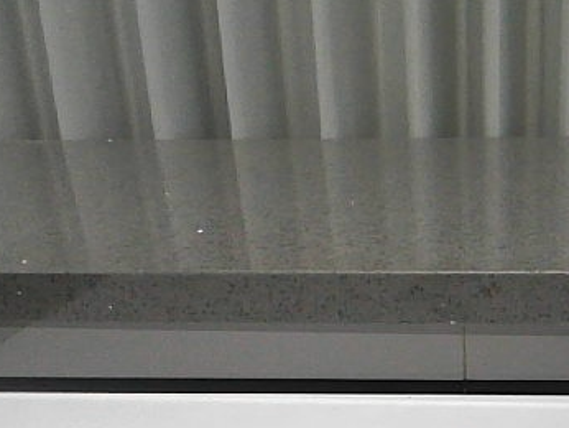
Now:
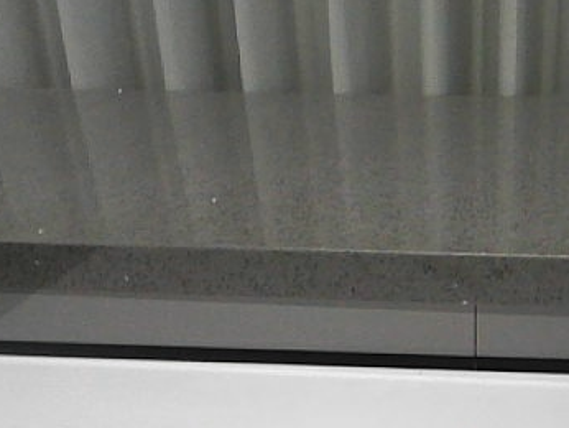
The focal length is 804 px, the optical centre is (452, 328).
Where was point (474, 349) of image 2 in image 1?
[463, 373]
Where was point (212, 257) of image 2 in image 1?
[197, 283]
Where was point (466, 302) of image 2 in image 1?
[454, 322]
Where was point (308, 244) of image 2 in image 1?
[293, 268]
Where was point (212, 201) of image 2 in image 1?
[198, 233]
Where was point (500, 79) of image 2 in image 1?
[485, 122]
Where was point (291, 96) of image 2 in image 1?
[280, 143]
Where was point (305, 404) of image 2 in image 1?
out of view
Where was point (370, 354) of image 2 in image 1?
[358, 380]
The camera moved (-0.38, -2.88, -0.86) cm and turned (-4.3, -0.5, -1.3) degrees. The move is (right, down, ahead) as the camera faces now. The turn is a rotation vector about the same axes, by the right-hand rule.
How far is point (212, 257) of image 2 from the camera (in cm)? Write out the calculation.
Match in image 1: (197, 283)
Lens distortion: small
With the camera's turn undone = (197, 283) rotated by (4.3, 0.5, 1.3) degrees = (205, 217)
Shift in y = 217 - 257 = -40 px
Pixels from centre = 217 - 328 = -111 px
Depth = (focal length · move down - pixels from centre · move ahead) / shift = (804 · (-2.88) - (-111) · (-0.86)) / (-40) = (-2315.52 - 95.46) / (-40) = -2410.98 / (-40) = 60.3 cm
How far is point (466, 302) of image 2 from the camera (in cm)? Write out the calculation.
Match in image 1: (454, 322)
Lens distortion: small
With the camera's turn undone = (454, 322) rotated by (4.3, 0.5, 1.3) degrees = (462, 262)
Shift in y = 262 - 302 = -40 px
Pixels from centre = 262 - 328 = -66 px
Depth = (focal length · move down - pixels from centre · move ahead) / shift = (804 · (-2.88) - (-66) · (-0.86)) / (-40) = (-2315.52 - 56.76) / (-40) = -2372.28 / (-40) = 59.3 cm
